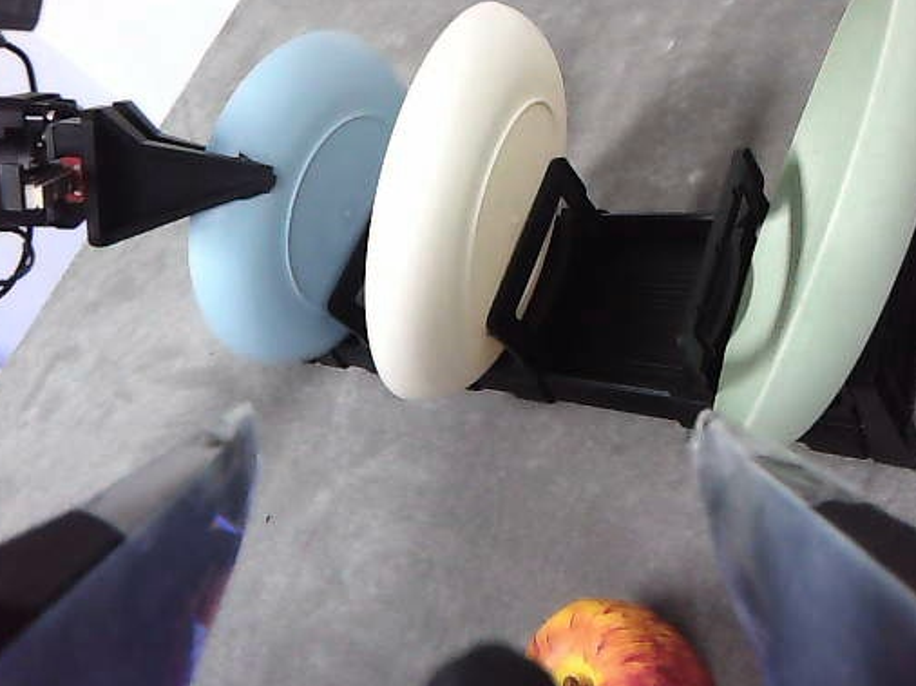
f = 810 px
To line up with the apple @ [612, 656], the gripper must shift right.
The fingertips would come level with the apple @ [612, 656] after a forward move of 11 cm.
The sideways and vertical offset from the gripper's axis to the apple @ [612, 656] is 5 cm right and 16 cm down.
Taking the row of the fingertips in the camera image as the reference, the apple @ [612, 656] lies below it.
